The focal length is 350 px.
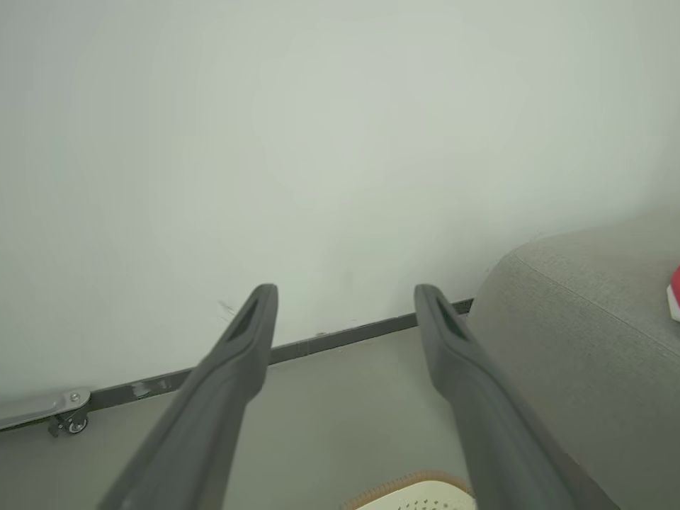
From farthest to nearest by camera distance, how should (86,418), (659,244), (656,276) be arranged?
(86,418)
(659,244)
(656,276)

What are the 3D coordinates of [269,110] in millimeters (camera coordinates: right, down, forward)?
(-120, -248, 587)

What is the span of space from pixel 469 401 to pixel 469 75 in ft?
2.51

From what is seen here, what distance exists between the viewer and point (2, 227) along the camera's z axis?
530mm

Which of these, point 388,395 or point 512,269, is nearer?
point 512,269

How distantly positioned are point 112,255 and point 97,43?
33.2 cm

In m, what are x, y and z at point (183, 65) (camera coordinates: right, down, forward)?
(-0.238, -0.289, 0.517)

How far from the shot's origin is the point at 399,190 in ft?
2.45

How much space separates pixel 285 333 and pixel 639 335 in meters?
0.65

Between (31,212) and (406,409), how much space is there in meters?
0.75

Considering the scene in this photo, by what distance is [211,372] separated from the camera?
0.236ft

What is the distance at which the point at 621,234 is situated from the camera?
61.2 centimetres

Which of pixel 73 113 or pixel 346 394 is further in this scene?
pixel 346 394

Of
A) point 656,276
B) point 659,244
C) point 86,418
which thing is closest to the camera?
point 656,276

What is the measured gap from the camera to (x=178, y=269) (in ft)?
2.16

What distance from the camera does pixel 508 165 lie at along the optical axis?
82.2cm

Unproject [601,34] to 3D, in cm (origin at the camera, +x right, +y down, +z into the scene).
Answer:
(60.6, -51.3, 73.5)

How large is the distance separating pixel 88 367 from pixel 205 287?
274 mm

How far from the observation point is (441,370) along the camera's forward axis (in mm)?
81

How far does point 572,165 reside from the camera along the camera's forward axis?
90.1 centimetres

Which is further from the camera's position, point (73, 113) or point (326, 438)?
point (326, 438)

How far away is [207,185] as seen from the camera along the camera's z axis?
0.61 metres

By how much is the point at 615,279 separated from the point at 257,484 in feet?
2.17
